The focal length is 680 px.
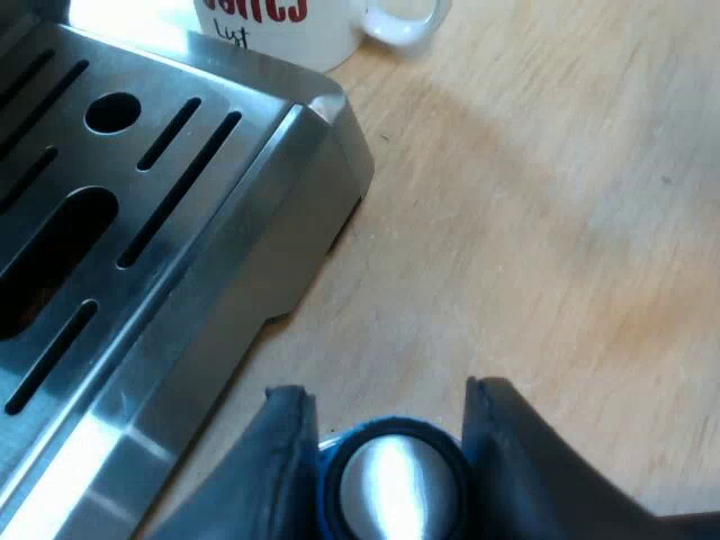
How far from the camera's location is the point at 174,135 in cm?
22.7

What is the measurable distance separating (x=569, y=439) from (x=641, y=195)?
11.0cm

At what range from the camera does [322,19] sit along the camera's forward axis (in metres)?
0.29

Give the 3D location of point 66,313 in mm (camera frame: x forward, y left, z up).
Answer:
(194, 85, -7)

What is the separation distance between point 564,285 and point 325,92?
11.3 cm

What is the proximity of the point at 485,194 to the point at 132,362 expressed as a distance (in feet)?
0.52

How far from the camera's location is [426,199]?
0.921 ft

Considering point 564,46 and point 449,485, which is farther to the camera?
point 564,46

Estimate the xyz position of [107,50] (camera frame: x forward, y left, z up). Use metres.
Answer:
(0.248, 0.094, 0.086)

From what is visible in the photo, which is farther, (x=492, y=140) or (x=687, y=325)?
(x=492, y=140)

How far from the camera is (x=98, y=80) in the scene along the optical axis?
0.790 ft

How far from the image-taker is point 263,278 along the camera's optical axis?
0.719ft

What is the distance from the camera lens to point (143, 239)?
0.21 meters

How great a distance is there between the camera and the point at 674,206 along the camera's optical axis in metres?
0.27

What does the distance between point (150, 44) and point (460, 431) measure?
17.7 cm

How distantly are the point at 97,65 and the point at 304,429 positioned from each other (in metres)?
0.19

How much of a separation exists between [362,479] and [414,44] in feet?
0.82

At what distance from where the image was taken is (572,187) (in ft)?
0.92

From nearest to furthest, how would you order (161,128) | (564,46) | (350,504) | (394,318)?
(350,504) → (161,128) → (394,318) → (564,46)

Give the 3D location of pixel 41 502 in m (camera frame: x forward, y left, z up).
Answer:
(0.170, 0.081, -0.053)

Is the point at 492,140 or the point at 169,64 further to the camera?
the point at 492,140

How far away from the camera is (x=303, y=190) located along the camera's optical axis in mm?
226

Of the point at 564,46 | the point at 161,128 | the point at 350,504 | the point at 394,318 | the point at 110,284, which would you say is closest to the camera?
the point at 350,504
